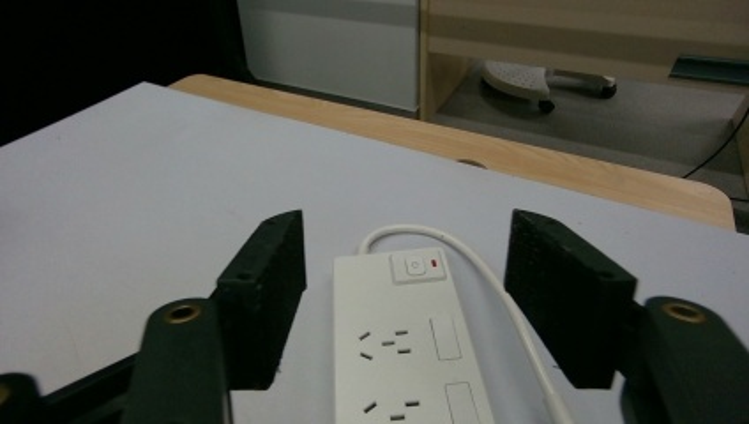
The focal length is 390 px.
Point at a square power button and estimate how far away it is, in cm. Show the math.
Position in the image: (417, 265)
Opposite edges: (393, 269), (444, 264)
Apparent size = √((444 − 393)² + (269 − 264)²) = 51 px
Actual size ≈ 3.7 cm
Distance = focal length × actual size / apparent size = 390 × 3.7 / 51 = 28.3 cm
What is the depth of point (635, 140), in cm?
150.4
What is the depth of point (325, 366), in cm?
25.3
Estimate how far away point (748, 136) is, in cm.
139.9
